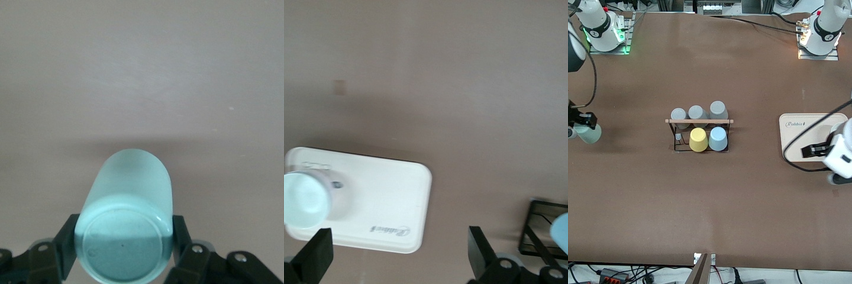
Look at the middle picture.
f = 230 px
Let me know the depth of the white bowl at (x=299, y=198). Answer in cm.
49.1 centimeters
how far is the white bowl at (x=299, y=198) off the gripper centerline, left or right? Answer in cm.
24.2 centimeters to the left
